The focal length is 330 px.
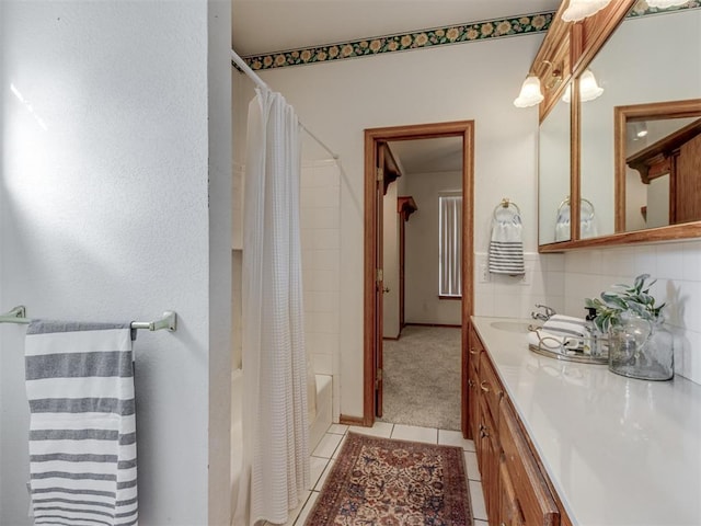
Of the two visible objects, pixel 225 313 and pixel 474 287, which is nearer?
pixel 225 313

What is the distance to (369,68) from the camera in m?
2.37

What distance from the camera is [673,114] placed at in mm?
952

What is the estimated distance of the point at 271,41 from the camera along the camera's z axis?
239 centimetres

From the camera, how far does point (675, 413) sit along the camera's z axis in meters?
0.81

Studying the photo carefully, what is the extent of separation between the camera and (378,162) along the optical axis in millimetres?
2438

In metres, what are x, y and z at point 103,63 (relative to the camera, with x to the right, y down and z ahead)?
(-0.68, -0.55, 0.91)

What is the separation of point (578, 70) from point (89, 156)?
2008 millimetres

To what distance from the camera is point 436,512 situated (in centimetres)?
155

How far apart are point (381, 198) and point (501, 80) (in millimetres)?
1100

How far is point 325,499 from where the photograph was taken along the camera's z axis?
1633 mm

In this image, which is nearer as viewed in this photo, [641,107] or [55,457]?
[55,457]

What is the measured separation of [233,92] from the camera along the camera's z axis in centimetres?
246

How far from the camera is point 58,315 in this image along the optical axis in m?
0.94

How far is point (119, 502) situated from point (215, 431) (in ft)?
0.89

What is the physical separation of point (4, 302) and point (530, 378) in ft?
5.25

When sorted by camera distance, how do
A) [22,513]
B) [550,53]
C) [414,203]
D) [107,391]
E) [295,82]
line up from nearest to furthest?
[107,391] < [22,513] < [550,53] < [295,82] < [414,203]

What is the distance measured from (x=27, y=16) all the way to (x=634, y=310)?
6.74ft

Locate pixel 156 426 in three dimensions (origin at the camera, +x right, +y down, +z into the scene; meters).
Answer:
(-0.52, 0.44, 0.88)

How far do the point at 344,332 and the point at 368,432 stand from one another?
70cm

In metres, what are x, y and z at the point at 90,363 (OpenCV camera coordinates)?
(-0.67, 0.26, 0.85)

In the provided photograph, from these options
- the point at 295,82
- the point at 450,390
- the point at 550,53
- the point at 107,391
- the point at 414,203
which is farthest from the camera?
the point at 414,203

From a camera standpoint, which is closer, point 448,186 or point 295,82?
point 295,82
